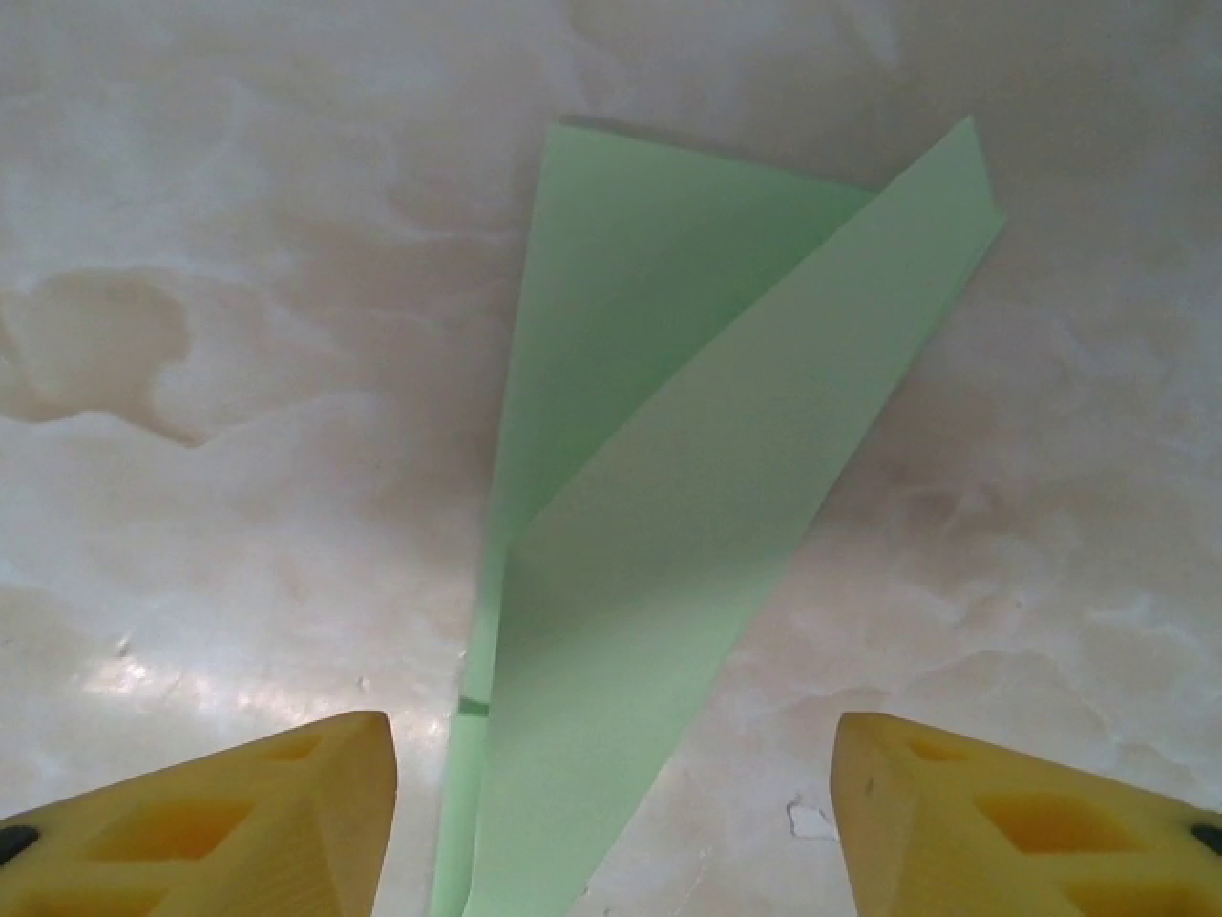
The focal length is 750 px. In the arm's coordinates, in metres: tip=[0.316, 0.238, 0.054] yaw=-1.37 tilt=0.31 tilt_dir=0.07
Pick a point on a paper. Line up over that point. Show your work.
Paper: pixel (722, 316)
Where the gripper would land: (605, 641)
Offset right in the image ≈ 0.020 m
Offset up in the image ≈ 0.055 m
Image right, in the arm's axes = (cos(yaw), sin(yaw)) = (cos(-1.37), sin(-1.37)) = (0.199, -0.980)
Image up, in the arm's axes = (-sin(yaw), cos(yaw)) = (0.980, 0.199)
Move = offset right × image right + offset up × image up = 0.020 × (0.199, -0.980) + 0.055 × (0.980, 0.199) = (0.058, -0.009) m
Goal = tip + move = (0.316, 0.238) + (0.058, -0.009) = (0.374, 0.229) m
Distance to move = √(0.058² + (-0.009)²) = 0.059 m
Already lined up (within 0.02 m)? 0.059 ≥ 0.02, so no
